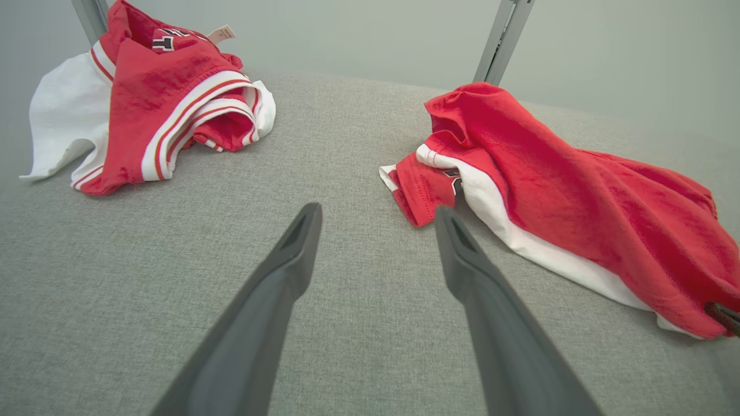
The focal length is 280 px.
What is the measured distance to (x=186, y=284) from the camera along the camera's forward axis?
0.181m

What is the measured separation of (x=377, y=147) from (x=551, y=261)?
18.5 centimetres

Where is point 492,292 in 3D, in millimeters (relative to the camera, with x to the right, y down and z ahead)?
(31, 23, 69)

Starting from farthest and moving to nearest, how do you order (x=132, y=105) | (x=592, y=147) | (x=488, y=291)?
(x=592, y=147)
(x=132, y=105)
(x=488, y=291)

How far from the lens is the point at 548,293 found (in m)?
0.201

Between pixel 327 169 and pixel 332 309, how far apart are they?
128 millimetres

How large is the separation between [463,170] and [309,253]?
0.162 metres

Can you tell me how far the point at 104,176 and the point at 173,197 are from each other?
5.4 centimetres

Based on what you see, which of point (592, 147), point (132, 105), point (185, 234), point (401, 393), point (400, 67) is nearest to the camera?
point (401, 393)

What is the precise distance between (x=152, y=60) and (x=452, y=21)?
673mm

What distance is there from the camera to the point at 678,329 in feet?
0.621

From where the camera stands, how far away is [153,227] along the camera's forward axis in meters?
0.204

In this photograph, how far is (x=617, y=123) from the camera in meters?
0.429

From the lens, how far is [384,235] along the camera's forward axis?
0.219 metres

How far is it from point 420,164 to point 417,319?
4.60 inches

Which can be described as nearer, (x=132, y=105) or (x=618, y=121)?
(x=132, y=105)

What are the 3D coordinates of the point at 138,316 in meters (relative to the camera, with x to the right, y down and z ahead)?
(-0.140, 0.071, 0.166)

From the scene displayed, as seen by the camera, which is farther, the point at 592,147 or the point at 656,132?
the point at 656,132

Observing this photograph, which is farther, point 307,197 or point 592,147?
point 592,147

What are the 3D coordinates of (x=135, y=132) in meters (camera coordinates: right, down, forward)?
(-0.198, -0.057, 0.233)

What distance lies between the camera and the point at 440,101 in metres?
0.255

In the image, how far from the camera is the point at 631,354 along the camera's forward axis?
0.593ft

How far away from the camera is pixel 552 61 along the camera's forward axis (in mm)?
725
